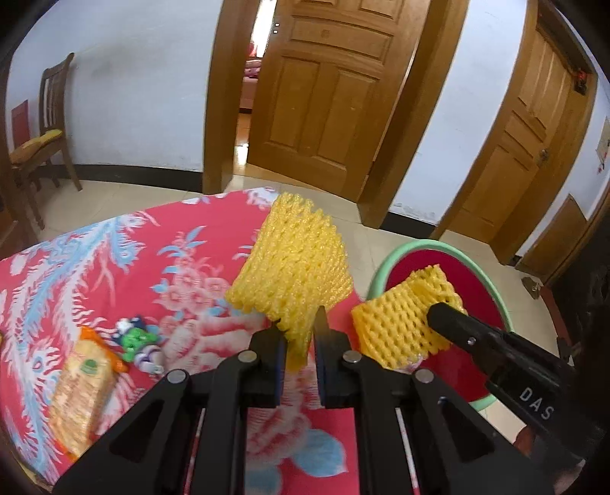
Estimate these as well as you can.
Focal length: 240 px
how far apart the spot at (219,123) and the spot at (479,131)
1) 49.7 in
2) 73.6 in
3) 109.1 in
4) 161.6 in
1) 49.7 in
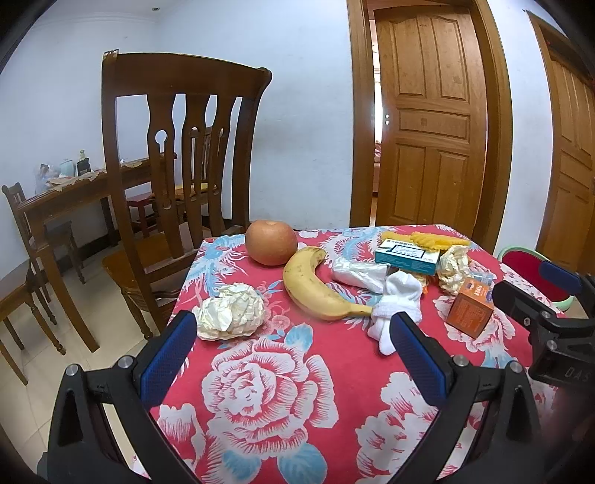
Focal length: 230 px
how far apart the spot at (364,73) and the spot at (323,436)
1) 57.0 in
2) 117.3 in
1) 57.0 in
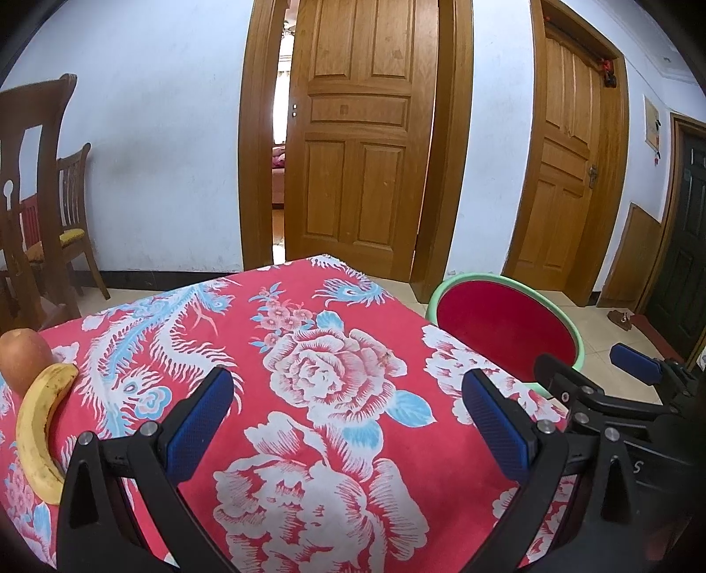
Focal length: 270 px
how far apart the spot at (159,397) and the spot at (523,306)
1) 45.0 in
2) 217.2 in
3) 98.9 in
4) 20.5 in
4) 20.5 in
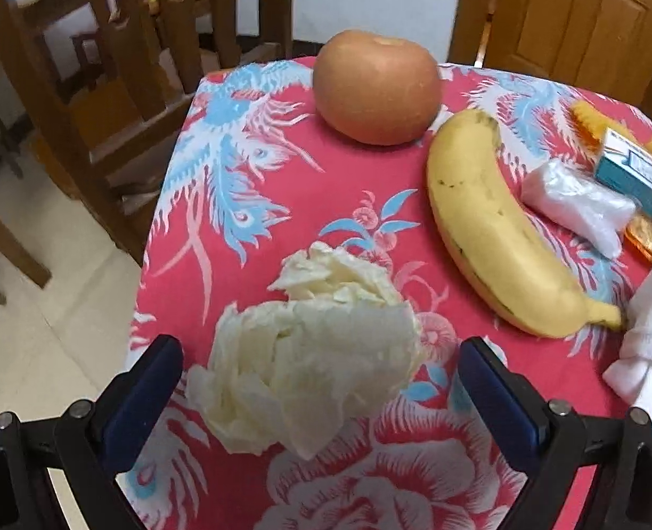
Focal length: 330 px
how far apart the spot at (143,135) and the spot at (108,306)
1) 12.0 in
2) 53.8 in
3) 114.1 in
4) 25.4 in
4) 25.4 in
